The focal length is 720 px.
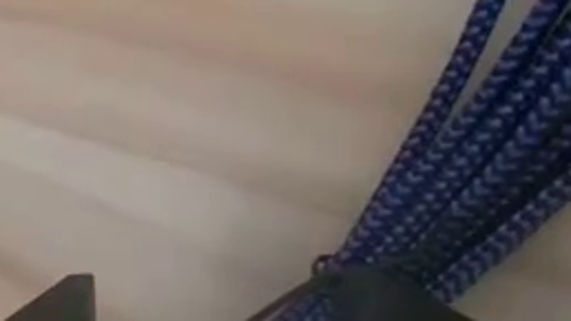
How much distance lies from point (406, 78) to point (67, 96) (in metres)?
0.060

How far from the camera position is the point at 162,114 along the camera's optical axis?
0.408ft

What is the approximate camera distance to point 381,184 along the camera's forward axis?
4.44 inches

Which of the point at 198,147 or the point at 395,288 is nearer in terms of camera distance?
the point at 395,288

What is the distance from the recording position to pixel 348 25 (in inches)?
4.52

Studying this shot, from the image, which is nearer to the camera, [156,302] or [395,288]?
[395,288]

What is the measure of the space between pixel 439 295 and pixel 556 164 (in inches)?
0.96

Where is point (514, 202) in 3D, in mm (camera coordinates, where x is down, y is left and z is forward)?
(6, -31, 107)

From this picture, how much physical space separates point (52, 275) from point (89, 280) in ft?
0.122

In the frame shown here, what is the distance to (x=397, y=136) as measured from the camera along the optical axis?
11.4 cm

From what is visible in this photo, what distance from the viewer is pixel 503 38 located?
109mm

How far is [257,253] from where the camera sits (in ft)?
0.398

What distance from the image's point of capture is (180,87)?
0.123 meters

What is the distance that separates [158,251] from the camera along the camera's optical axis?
0.126 metres

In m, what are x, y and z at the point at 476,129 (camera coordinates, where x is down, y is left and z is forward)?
(-0.004, -0.026, 0.108)

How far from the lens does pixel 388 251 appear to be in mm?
112

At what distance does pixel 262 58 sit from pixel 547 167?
0.045 m

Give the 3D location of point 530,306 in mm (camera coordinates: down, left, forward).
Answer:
(21, -35, 111)

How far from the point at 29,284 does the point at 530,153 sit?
0.300 ft

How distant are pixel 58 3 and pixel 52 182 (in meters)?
0.033
